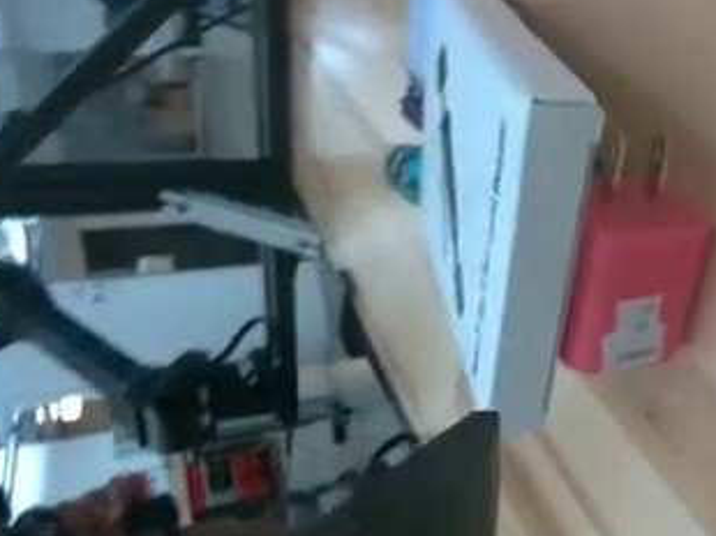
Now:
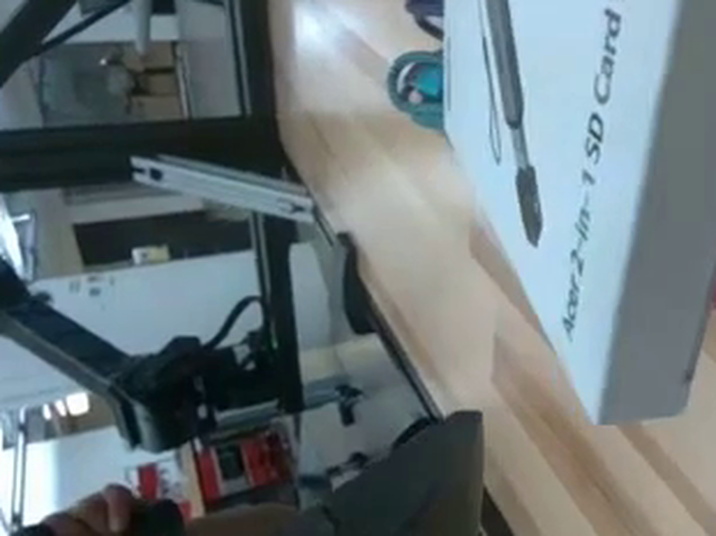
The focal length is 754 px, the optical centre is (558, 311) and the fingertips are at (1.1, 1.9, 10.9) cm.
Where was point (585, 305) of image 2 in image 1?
[481, 359]
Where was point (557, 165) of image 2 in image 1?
[471, 270]
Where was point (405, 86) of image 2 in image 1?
[397, 169]
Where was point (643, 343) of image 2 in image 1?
[512, 384]
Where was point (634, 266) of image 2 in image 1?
[502, 341]
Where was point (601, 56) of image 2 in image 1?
[489, 218]
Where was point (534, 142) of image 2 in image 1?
[462, 248]
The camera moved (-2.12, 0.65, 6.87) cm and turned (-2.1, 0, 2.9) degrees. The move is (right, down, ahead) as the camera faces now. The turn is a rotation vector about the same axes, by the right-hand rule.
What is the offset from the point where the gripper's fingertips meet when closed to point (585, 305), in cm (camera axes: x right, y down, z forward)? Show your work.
Match in image 1: (481, 359)
Lens distortion: small
Corrected for the turn = (481, 359) rotated by (2.1, 0, -2.9) degrees = (483, 335)
Shift in x = 483 - 585 = -102 px
Pixels from centre = 483 - 558 = -75 px
Depth = (focal length × move right - pixels from centre × move ahead) / shift = (754 × (-2.12) - (-75) × 6.87) / (-102) = (-1598.48 - (-515.25)) / (-102) = -1083.23 / (-102) = 10.6 cm
Right of the camera = (x - centre x) × depth / focal length = (585 - 558) × 10.6 / 754 = 0.4 cm
Down from the camera = (y - centre y) × depth / focal length = (305 - 311) × 10.6 / 754 = -0.1 cm
Offset = (right, down, depth) - fingertips = (0.4, -0.1, 10.6) - (1.1, 1.9, 10.9) = (-0.7, -2.0, -0.3) cm
Between the fingers? no
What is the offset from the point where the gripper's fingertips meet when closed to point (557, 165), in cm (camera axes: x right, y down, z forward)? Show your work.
Match in image 1: (471, 270)
Lens distortion: small
Corrected for the turn = (471, 270) rotated by (2.1, 0, -2.9) degrees = (468, 247)
Shift in x = 468 - 557 = -89 px
Pixels from centre = 468 - 558 = -90 px
Depth = (focal length × move right - pixels from centre × move ahead) / shift = (754 × (-2.12) - (-90) × 6.87) / (-89) = (-1598.48 - (-618.3)) / (-89) = -980.18 / (-89) = 11.0 cm
Right of the camera = (x - centre x) × depth / focal length = (557 - 558) × 11.0 / 754 = 0.0 cm
Down from the camera = (y - centre y) × depth / focal length = (165 - 311) × 11.0 / 754 = -2.1 cm
Offset = (right, down, depth) - fingertips = (0.0, -2.1, 11.0) - (1.1, 1.9, 10.9) = (-1.1, -4.0, 0.1) cm
Between the fingers? no
